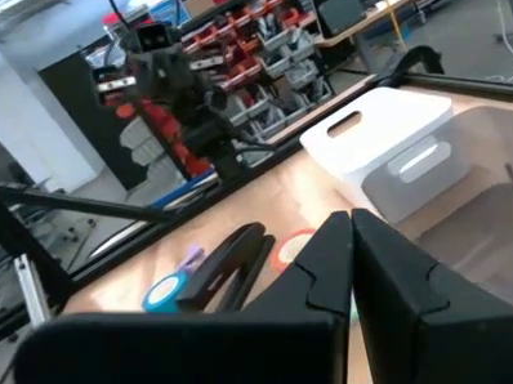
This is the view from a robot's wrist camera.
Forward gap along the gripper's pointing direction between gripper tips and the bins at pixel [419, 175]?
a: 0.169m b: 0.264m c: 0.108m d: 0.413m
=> b
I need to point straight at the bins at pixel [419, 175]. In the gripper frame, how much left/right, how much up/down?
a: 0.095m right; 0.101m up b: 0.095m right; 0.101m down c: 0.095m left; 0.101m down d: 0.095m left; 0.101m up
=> b
